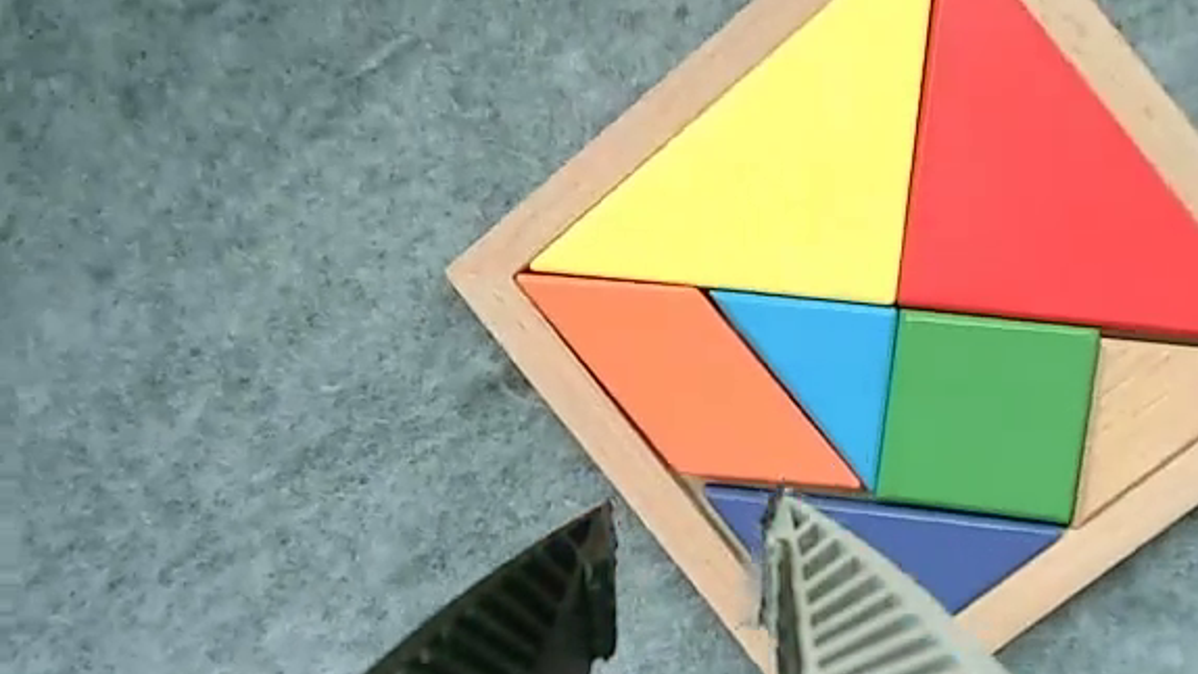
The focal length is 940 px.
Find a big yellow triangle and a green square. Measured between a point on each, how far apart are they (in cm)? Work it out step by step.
Big yellow triangle: pixel (783, 165), depth ≈ 17.0 cm
Green square: pixel (988, 414), depth ≈ 16.9 cm
Offset in the image plane ≈ 5.8 cm
Depth offset = 17.0 − 16.9 = 0.1 cm
Total distance = √(offset in the image plane² + depth offset²) = √(5.8² + 0.1²) = 5.8 cm
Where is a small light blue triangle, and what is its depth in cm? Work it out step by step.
Position in the image: (825, 353)
Opposite edges: (790, 390), (889, 308)
Apparent size = √((889 − 790)² + (390 − 308)²) = 129 px
Physical size ≈ 2.3 cm
Depth = focal length × physical size / apparent size = 940 × 2.3 / 129 = 16.8 cm
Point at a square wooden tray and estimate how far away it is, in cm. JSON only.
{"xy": [493, 280], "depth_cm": 17.9}
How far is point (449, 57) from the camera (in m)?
0.185
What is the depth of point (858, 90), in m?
0.168
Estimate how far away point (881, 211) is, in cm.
16.9
